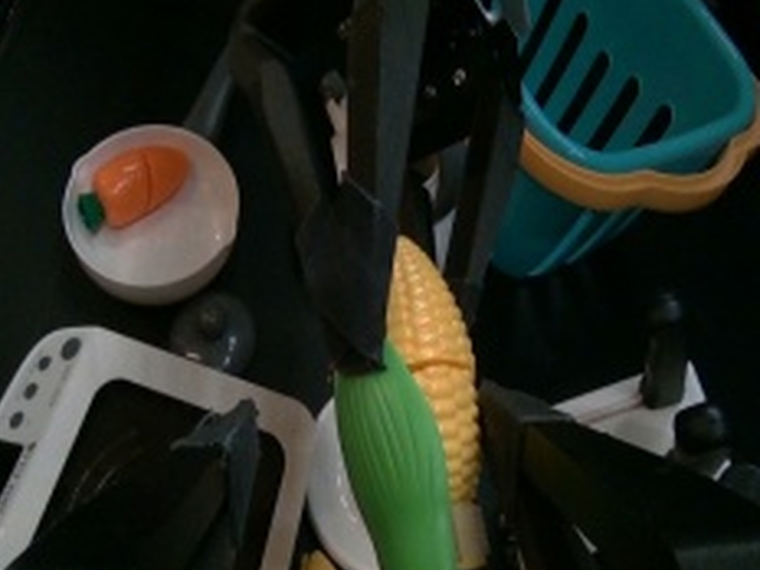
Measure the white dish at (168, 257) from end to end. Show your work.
Real size: about 11.2 cm
Opposite edges: (63, 214), (237, 214)
Size in the image = 237 - 63 = 174 px
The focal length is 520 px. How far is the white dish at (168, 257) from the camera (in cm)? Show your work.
Distance = focal length * real size / size in the image = 520 * 11.2 / 174 = 33.5 cm
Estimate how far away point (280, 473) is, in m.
0.281
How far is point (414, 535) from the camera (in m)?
0.124
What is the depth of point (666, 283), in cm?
40.5
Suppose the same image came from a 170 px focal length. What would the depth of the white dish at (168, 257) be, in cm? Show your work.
Distance = focal length * real size / size in the image = 170 * 11.2 / 174 = 10.9 cm
